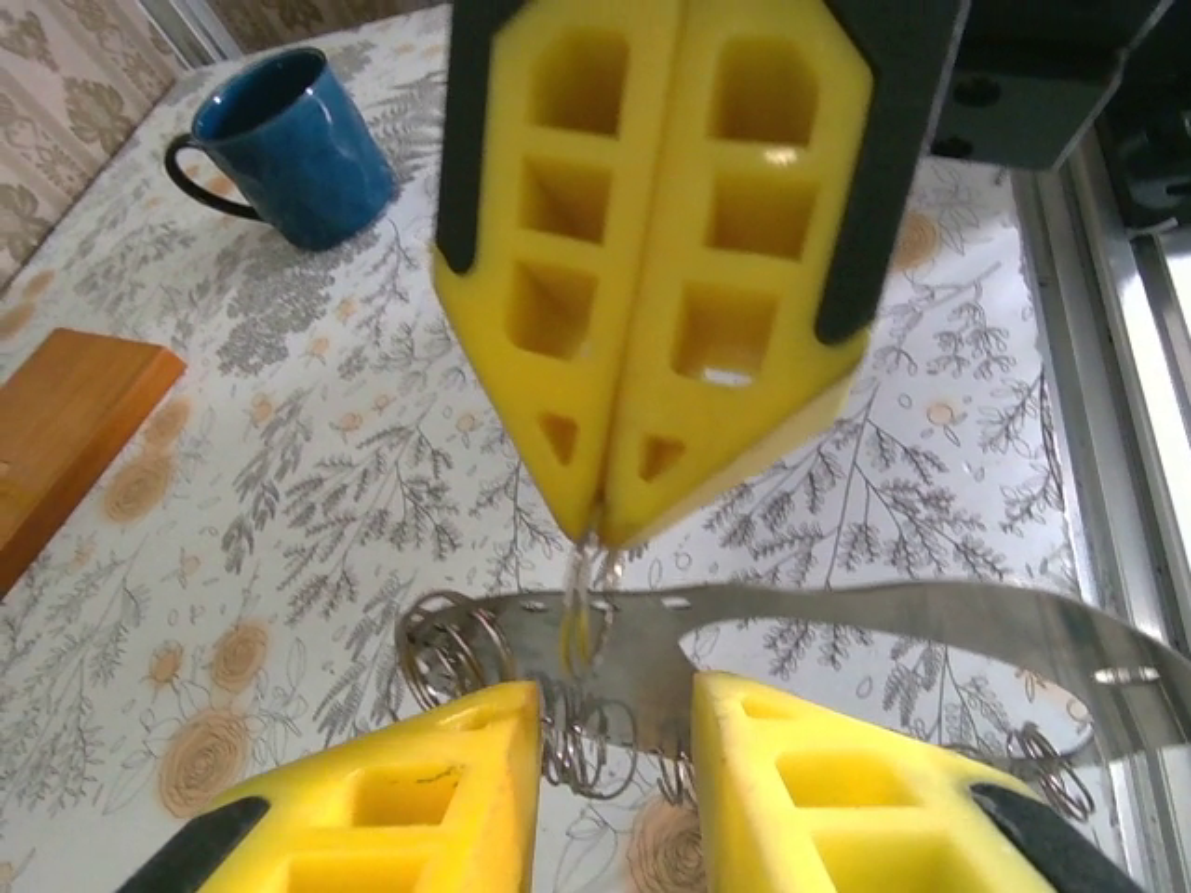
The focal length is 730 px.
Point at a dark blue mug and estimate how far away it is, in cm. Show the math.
Pixel: (283, 129)
Edges: (225, 82), (328, 246)
Size in the image = √((328 - 225)² + (246 - 82)²) = 194 px
Physical size ≈ 11.3 cm
Distance from the camera = focal length × physical size / size in the image = 730 × 11.3 / 194 = 42.5 cm
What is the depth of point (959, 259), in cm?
30.7
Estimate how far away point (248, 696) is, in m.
0.292
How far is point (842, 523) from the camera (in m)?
0.258
